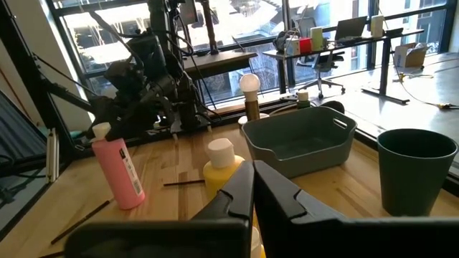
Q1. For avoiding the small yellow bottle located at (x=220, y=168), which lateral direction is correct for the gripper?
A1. right

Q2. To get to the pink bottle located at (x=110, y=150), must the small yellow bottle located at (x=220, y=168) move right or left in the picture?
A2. left

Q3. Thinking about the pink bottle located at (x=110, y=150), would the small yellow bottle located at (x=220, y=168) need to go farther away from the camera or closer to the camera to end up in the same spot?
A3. farther

